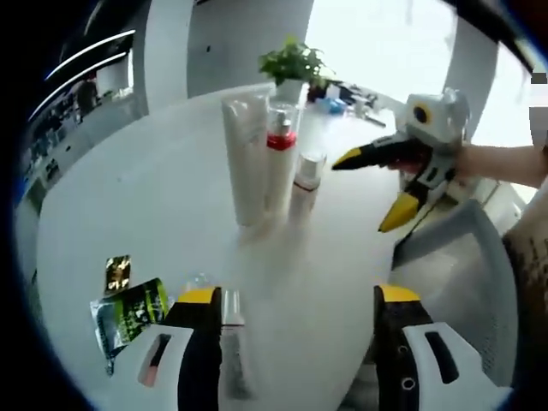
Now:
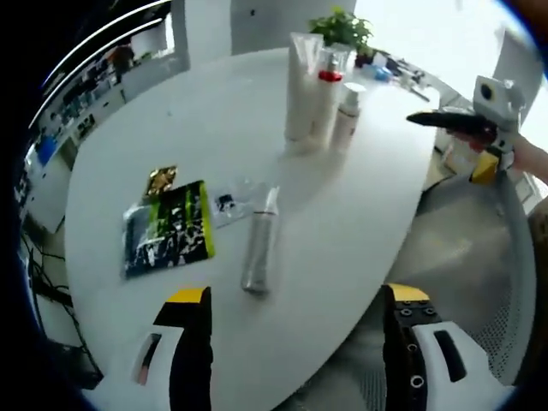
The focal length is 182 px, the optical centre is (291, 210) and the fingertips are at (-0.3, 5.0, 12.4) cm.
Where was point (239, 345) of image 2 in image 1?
out of view
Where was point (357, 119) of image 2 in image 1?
[316, 190]
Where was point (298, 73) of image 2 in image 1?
[240, 150]
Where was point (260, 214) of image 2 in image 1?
[226, 328]
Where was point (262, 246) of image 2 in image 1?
[235, 363]
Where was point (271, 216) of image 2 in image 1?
[238, 328]
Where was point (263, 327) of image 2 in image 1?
out of view
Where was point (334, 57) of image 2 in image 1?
[285, 117]
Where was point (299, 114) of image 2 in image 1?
[249, 197]
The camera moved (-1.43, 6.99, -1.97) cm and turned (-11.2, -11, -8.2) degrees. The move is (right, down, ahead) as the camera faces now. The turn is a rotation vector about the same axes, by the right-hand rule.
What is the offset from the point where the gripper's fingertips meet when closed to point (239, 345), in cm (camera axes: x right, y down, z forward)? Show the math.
Same point in image 1: out of view, so can't triangulate
Depth ~ 14.1 cm
Right of the camera ~ -5.3 cm
Down from the camera ~ 13.7 cm
From the fingertips = (right, down, depth) - fingertips = (-5.3, 13.7, 14.1) - (-0.3, 5.0, 12.4) = (-5.0, 8.7, 1.7) cm
Between the fingers? no
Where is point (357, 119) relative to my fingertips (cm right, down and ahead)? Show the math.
Same point in image 1: (316, 190)
Lens distortion: too large to triangulate
Depth ~ 22.4 cm
Right of the camera ~ 9.4 cm
Down from the camera ~ -13.0 cm
From the fingertips = (right, down, depth) - fingertips = (9.4, -13.0, 22.4) - (-0.3, 5.0, 12.4) = (9.7, -18.0, 10.0) cm
Between the fingers? no
